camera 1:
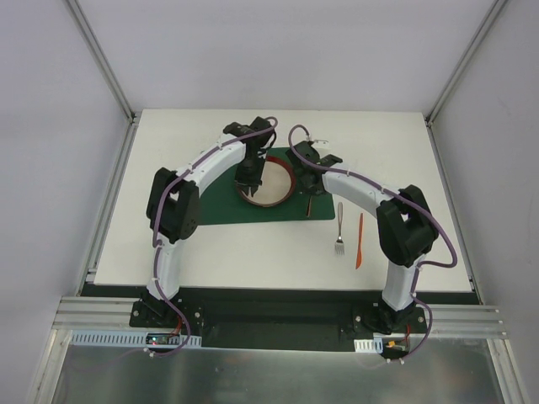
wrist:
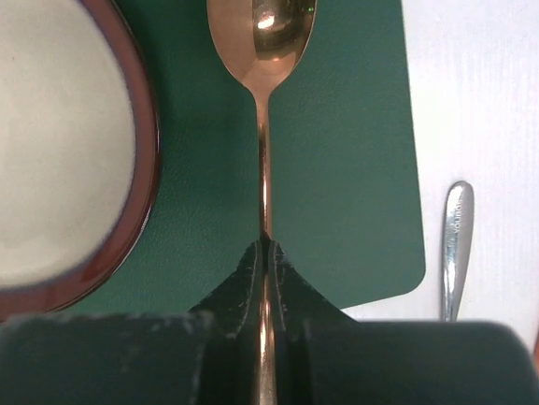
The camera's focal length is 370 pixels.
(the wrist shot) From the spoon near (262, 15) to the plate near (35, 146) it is 13.1 centimeters.
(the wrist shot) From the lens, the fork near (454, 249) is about 20.4 centimeters away.
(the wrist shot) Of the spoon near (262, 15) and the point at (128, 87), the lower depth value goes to the spoon near (262, 15).
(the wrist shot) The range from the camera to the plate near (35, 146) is 17.6 centimeters.
